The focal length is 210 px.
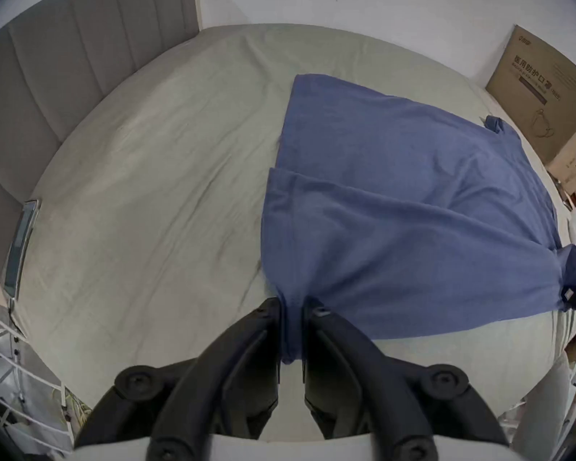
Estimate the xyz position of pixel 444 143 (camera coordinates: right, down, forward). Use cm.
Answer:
(24.6, -13.1, 23.9)

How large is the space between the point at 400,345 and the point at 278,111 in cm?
29.1

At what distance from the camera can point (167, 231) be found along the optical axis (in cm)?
16.3

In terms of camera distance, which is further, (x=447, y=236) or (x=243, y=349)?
(x=447, y=236)

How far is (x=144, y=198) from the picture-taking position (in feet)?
0.578

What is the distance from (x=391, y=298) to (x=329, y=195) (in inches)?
4.21

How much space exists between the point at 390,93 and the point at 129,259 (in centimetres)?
46.4

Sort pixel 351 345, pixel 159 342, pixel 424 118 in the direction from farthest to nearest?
pixel 424 118 > pixel 159 342 > pixel 351 345

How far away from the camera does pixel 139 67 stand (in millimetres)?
362

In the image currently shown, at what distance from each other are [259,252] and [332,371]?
0.109 meters

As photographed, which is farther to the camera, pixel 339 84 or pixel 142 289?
pixel 339 84

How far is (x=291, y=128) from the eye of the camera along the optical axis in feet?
0.741

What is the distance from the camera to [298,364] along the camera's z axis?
0.128 m

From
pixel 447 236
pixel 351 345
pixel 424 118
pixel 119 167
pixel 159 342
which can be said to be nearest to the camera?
pixel 351 345

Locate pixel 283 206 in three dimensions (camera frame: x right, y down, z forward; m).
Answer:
(-0.004, -0.022, 0.181)

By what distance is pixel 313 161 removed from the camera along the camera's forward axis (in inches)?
8.08

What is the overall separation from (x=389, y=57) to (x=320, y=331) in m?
0.728

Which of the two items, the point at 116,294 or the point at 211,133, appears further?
the point at 211,133

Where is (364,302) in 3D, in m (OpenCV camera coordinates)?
(0.059, 0.057, 0.148)

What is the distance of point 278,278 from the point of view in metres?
0.148

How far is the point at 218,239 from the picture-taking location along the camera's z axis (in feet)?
0.537

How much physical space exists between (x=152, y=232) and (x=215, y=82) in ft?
0.933

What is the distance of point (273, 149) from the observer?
0.687 ft
